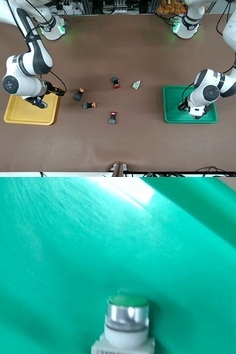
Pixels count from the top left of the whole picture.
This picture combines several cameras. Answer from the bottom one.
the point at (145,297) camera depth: 174 millimetres
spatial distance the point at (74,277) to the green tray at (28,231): 43 millimetres
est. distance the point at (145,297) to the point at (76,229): 63 millimetres
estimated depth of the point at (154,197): 166 millimetres
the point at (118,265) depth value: 176 millimetres
